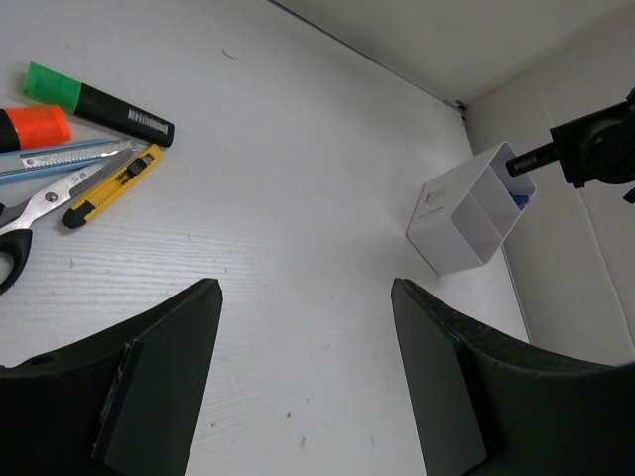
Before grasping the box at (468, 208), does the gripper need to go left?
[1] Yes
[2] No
2
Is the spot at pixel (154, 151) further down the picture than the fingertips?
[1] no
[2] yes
1
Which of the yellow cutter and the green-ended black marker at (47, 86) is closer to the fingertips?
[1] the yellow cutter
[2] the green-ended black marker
1
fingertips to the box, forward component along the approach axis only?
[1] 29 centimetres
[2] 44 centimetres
1
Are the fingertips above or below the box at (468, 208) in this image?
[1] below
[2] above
1
